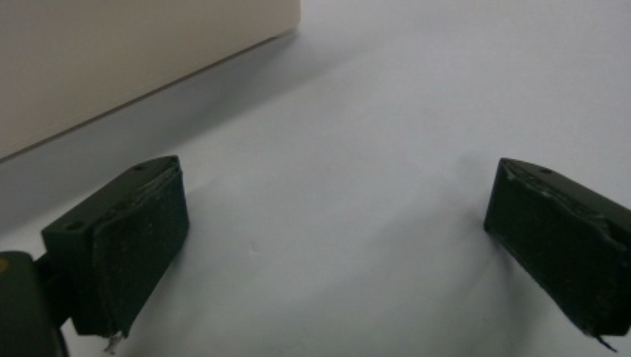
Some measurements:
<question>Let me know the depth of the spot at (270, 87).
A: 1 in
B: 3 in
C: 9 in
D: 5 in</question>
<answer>D: 5 in</answer>
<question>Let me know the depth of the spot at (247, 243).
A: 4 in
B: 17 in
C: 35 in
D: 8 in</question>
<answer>A: 4 in</answer>
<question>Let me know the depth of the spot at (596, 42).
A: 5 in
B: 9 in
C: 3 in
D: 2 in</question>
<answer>A: 5 in</answer>
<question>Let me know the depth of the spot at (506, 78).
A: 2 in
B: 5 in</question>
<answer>B: 5 in</answer>
